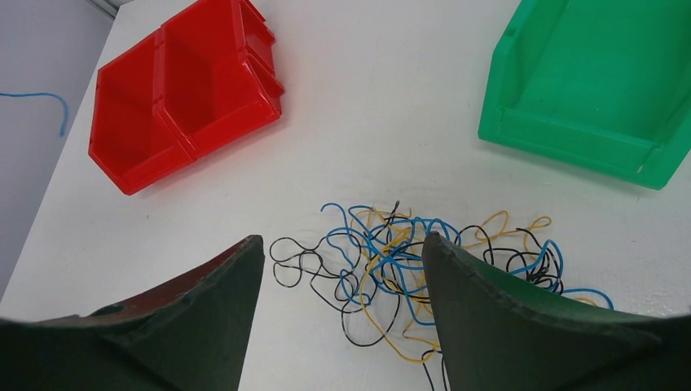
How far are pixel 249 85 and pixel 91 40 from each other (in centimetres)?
59.7

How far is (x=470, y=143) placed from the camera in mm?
307

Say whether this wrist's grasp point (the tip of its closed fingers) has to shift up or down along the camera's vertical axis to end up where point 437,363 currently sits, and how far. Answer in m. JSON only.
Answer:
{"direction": "down", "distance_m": 0.107}

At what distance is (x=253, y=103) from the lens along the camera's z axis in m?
0.374

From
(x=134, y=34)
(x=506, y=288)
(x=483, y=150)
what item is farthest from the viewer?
(x=134, y=34)

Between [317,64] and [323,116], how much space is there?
75 millimetres

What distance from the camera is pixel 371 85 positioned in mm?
373

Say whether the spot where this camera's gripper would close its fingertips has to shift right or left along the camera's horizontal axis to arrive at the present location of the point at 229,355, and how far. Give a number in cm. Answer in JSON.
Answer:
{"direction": "left", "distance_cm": 3.3}

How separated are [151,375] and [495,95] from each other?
0.258m

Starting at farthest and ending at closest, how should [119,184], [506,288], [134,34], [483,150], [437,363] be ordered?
[134,34] > [119,184] > [483,150] > [437,363] > [506,288]

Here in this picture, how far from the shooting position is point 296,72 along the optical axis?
1.410 feet

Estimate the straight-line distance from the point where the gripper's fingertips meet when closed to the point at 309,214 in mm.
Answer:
209

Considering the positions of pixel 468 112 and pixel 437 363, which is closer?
pixel 437 363

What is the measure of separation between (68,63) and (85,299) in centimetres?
50.1

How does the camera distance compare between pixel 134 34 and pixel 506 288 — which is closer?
pixel 506 288

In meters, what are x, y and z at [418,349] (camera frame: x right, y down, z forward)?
(0.056, 0.117, 0.272)

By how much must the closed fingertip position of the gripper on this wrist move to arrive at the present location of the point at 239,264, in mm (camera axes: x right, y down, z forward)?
(-33, 4, -35)

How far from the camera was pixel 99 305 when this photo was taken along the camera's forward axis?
0.451 metres

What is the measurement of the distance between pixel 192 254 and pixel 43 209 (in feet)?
1.263

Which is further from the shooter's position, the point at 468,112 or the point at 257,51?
the point at 257,51

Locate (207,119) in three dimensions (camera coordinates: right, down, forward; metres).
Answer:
(-0.178, -0.102, 0.449)

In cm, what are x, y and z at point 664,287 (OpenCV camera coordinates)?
(20.3, 5.6, 22.2)

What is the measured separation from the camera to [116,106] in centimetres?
47.6

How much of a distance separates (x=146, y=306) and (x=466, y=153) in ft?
0.923

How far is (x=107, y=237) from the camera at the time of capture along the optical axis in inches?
19.22

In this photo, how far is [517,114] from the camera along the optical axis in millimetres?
250

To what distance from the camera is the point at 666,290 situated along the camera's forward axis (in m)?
0.221
